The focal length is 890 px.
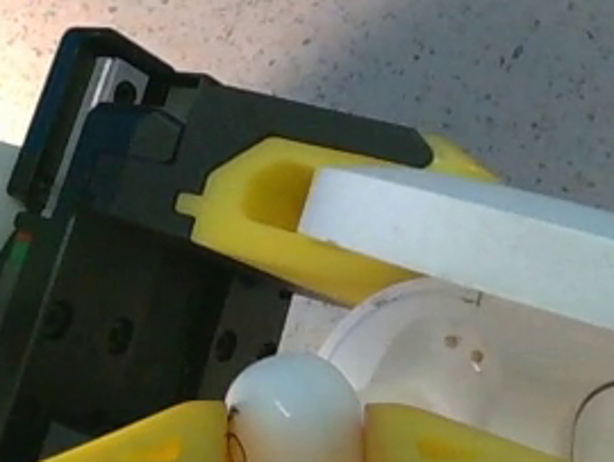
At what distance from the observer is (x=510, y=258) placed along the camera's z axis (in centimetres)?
8.2

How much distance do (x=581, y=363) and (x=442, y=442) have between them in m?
0.034

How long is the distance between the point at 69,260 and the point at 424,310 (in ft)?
0.198

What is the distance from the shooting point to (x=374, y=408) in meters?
0.090

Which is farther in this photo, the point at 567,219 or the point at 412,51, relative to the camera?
the point at 412,51

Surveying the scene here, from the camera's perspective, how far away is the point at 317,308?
352mm

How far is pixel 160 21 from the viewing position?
1.410ft

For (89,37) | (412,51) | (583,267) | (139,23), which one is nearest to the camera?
(583,267)

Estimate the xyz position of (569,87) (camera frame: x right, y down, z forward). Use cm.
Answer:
(9.3, -5.1, 31.5)

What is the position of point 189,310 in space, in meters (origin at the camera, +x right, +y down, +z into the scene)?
(-0.022, 0.015, 0.173)

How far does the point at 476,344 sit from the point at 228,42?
30.9 cm

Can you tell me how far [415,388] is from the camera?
0.119 metres

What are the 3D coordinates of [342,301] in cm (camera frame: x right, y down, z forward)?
(0.6, 1.1, 15.3)

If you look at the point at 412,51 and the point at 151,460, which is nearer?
the point at 151,460

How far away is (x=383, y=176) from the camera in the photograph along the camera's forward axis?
3.73 inches

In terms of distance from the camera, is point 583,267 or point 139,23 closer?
point 583,267

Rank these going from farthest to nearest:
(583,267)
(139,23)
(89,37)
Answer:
(139,23), (89,37), (583,267)

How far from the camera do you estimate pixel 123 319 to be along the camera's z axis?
160 millimetres

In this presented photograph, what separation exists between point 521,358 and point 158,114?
0.229 feet

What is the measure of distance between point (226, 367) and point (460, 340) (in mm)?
74

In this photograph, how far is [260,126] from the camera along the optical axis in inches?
5.46

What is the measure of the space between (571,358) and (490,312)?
11 mm

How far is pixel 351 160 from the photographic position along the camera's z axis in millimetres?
135
